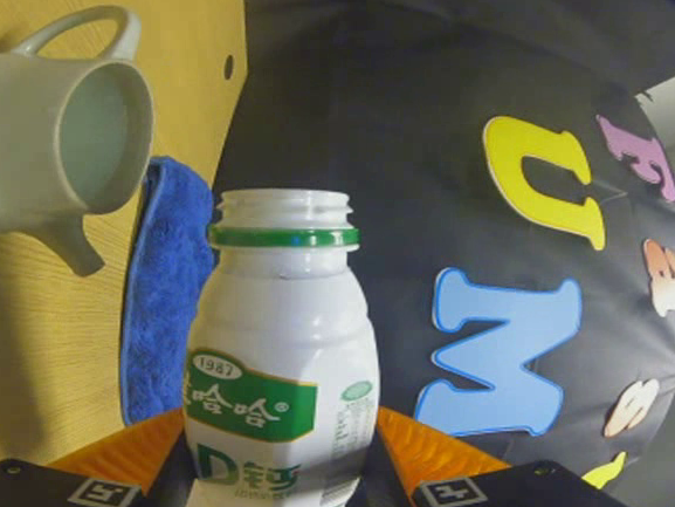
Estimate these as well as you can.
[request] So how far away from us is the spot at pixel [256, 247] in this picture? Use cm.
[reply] 9 cm.
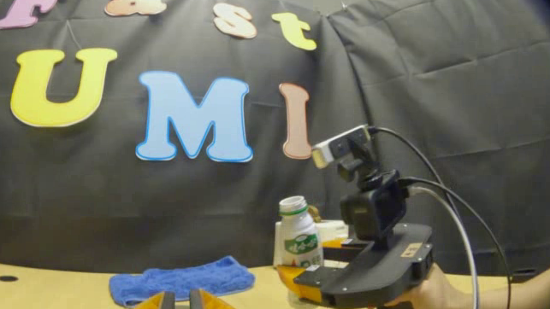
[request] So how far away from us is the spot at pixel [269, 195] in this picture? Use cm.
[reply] 88 cm.
